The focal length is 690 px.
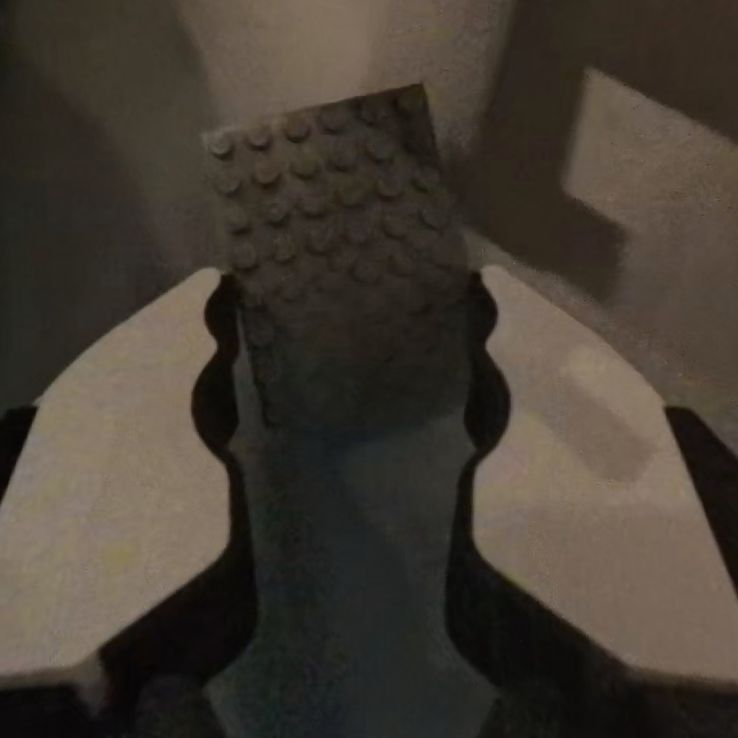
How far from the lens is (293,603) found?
17.1 cm

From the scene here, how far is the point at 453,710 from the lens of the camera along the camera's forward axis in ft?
0.520

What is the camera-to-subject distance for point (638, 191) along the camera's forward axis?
0.477ft

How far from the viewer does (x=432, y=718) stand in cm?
16.0

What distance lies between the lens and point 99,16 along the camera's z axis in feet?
0.619

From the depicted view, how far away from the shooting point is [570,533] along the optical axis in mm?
77

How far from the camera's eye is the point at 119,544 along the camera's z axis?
0.074 meters

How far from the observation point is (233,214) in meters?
0.131
